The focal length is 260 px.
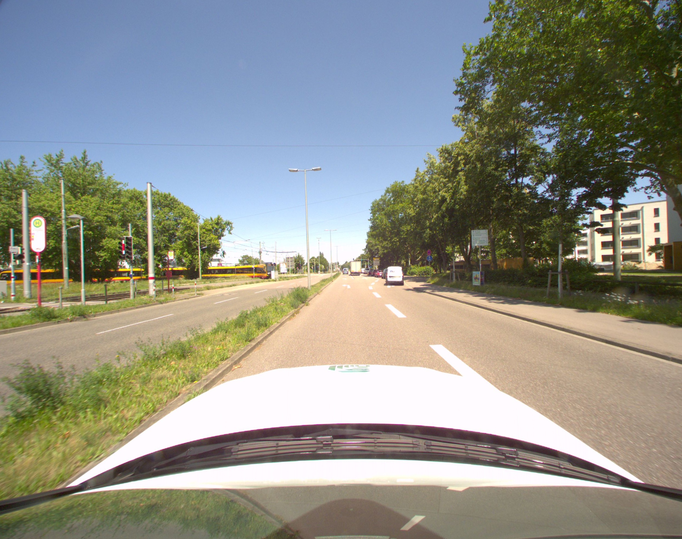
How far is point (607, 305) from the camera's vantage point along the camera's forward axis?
795 cm

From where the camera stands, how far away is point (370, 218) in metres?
51.5

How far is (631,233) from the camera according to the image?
5197 centimetres

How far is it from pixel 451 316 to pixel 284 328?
205 inches

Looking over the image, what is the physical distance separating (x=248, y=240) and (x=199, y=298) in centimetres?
1846

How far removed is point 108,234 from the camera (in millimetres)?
39993

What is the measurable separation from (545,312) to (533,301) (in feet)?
9.78

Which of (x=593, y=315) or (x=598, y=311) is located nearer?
(x=593, y=315)

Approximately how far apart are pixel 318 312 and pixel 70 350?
251 inches

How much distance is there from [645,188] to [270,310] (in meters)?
19.6

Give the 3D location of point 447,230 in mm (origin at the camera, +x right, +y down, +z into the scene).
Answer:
(7924, -2899, 19959)

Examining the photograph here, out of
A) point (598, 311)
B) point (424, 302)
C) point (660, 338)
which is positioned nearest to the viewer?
point (660, 338)

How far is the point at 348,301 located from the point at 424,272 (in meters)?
37.8

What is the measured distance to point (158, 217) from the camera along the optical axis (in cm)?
5258

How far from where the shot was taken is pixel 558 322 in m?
6.66

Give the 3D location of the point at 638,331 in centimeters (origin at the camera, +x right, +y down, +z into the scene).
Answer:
(638, 136, 557)

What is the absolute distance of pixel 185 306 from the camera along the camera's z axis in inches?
517

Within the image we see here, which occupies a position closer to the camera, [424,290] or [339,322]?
[339,322]

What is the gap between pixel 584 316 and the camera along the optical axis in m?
7.33

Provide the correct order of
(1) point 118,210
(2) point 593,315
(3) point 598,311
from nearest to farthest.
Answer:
(2) point 593,315 → (3) point 598,311 → (1) point 118,210

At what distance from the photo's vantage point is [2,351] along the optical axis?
581 cm

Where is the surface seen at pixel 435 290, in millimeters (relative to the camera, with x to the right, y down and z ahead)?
(6022, 1468, 17104)

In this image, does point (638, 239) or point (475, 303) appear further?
point (638, 239)
